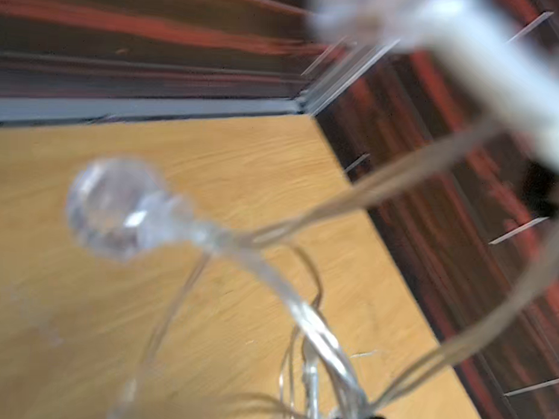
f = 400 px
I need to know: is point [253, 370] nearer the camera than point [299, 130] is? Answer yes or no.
yes
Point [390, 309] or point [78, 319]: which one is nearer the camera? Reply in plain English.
That's point [78, 319].
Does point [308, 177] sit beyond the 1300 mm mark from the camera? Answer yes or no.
no
